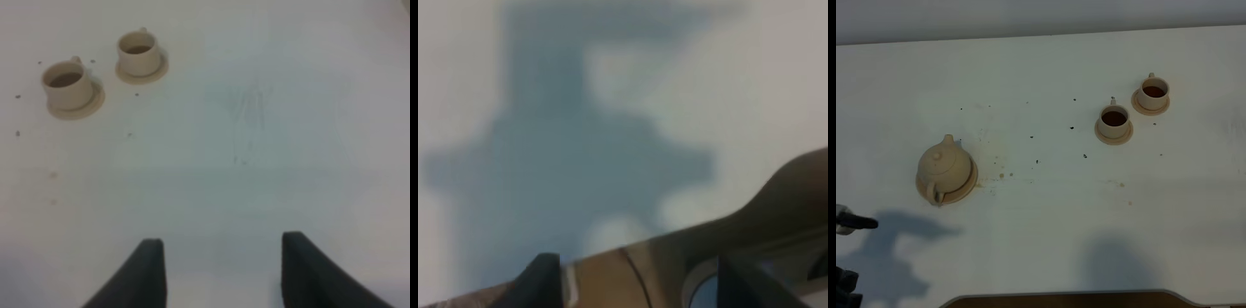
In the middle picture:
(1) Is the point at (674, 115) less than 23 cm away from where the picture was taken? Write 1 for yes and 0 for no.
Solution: 0
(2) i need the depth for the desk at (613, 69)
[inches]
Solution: 11.4 in
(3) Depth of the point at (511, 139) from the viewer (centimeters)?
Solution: 29.1 cm
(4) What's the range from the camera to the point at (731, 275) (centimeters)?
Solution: 10.7 cm
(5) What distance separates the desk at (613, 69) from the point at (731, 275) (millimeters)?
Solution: 205 mm
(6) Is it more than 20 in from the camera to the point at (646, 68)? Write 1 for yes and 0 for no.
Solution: 0
